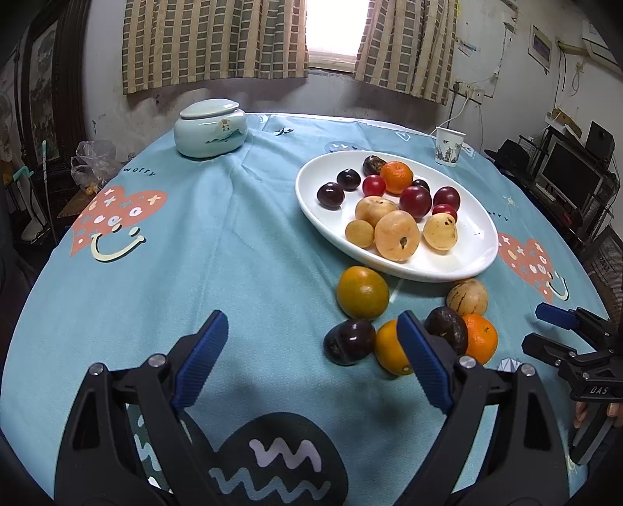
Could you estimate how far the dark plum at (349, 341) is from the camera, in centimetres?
~13.5 cm.
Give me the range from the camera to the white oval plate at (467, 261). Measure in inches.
~8.6 in.
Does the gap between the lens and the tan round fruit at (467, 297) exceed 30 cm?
No.
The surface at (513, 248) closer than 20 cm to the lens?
No.
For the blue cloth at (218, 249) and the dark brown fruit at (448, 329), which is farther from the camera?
The blue cloth.
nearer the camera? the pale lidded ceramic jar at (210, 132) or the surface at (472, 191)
The pale lidded ceramic jar at (210, 132).
